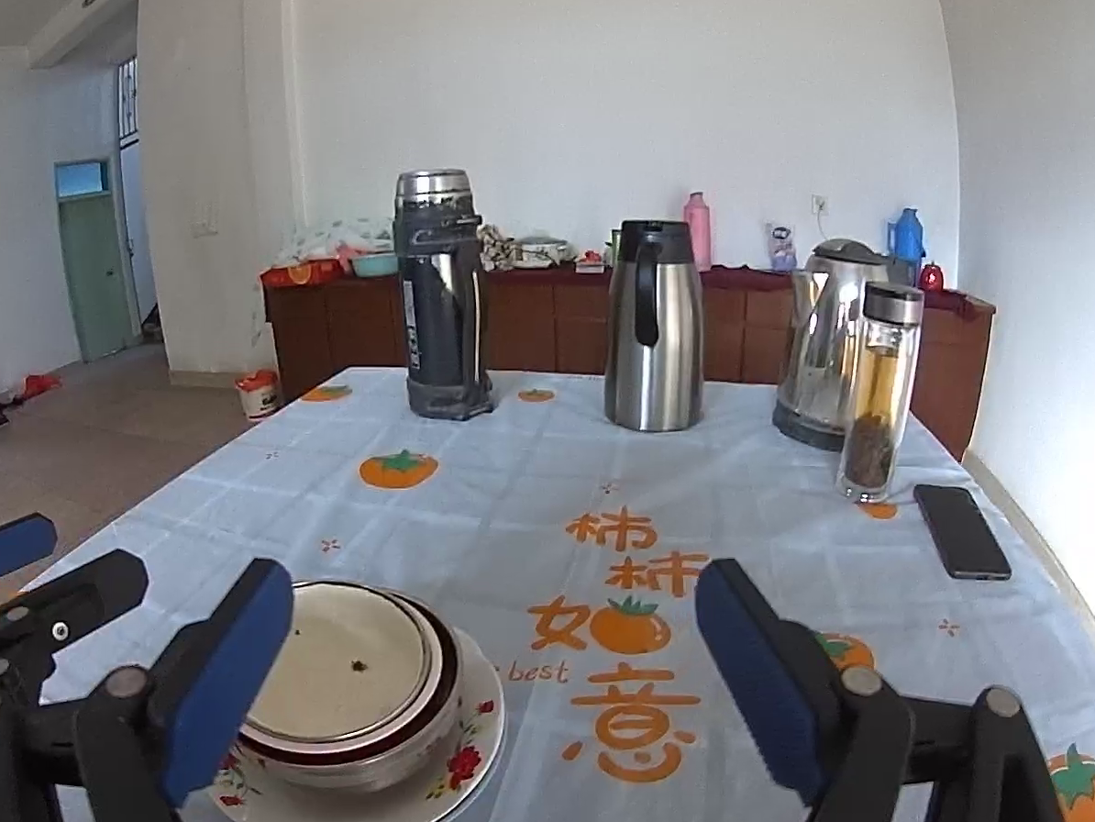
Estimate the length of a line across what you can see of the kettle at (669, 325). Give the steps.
Actual size: about 11.9 cm
Edges: (608, 324), (704, 326)
Size in pixels = sqrt((704 - 608)^2 + (326 - 324)^2) = 96 px
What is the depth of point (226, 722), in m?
0.078
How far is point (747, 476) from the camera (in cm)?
55.1
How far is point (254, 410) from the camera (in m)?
3.120
